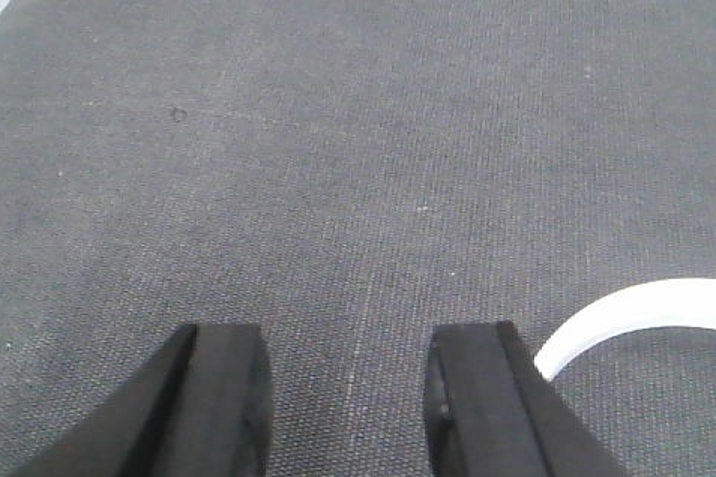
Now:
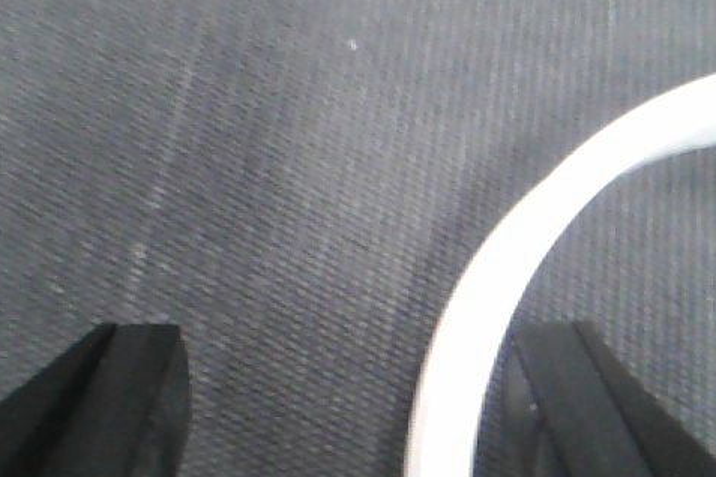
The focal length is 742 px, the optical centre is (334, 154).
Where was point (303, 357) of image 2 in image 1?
hidden
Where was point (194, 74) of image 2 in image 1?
[373, 288]
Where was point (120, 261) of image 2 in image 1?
[343, 379]
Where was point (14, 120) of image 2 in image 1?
[288, 310]
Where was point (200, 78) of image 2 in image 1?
[376, 291]
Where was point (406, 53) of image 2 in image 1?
[480, 279]
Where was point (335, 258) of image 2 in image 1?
hidden
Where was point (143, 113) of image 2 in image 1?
[349, 307]
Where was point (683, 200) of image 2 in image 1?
[634, 356]
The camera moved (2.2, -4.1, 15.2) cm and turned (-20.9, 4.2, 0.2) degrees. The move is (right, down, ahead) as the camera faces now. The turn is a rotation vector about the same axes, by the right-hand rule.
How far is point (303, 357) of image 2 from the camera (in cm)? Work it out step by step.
Match in image 1: hidden, so can't triangulate
Depth: about 13.7 cm
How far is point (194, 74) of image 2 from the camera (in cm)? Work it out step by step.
Match in image 1: (373, 288)
Lens distortion: small
Without the rotation = (373, 288) rotated by (20.9, -4.2, -0.2) degrees = (318, 14)
Disparity in x = 318 - 194 = 124 px
Pixels from centre = 318 - 334 = -16 px
Depth = (focal length * move right - pixels from centre * move ahead) / disparity = (742 * 2.2 - (-16) * 15.2) / 124 = (1632.4 - (-243.2)) / 124 = 1875.6 / 124 = 15.1 cm
